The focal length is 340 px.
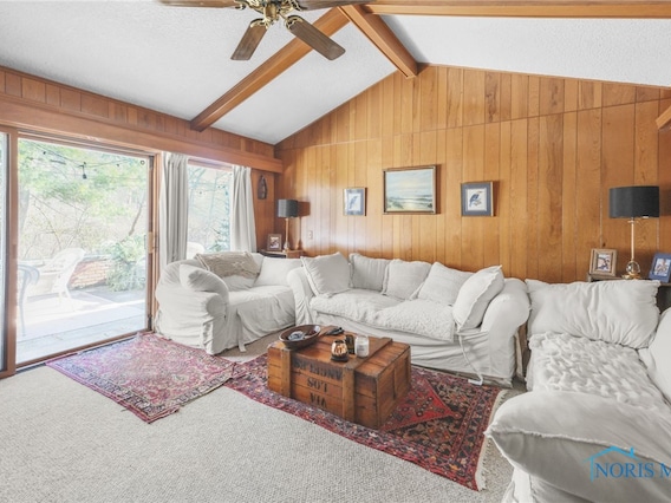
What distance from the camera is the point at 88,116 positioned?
3.25 m

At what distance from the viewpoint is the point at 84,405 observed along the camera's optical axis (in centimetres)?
243

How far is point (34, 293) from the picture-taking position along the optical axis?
3317 mm

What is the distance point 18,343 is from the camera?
3348 mm

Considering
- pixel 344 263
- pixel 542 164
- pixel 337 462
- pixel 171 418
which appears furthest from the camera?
pixel 344 263

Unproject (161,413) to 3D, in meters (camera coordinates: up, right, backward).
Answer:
(-1.09, -1.17, -2.30)

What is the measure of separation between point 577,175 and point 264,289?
141 inches

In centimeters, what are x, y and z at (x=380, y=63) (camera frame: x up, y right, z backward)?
(224, 54, -404)

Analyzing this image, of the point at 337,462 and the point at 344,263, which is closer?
the point at 337,462

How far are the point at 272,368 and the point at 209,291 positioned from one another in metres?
1.28

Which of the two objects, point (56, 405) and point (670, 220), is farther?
point (670, 220)

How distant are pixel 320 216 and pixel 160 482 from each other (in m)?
3.76

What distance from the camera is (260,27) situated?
2.10 meters

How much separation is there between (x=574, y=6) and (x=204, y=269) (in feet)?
12.4

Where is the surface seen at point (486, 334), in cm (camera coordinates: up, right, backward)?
(-68, 124, -278)

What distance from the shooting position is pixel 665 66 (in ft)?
8.43

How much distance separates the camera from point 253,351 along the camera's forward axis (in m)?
3.48

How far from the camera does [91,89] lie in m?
3.27

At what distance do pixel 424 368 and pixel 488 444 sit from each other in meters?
1.07

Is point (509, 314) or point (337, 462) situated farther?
point (509, 314)

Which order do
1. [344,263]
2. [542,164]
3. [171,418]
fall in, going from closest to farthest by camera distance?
1. [171,418]
2. [542,164]
3. [344,263]

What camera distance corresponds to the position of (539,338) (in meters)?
2.56

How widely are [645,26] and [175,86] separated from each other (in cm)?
395
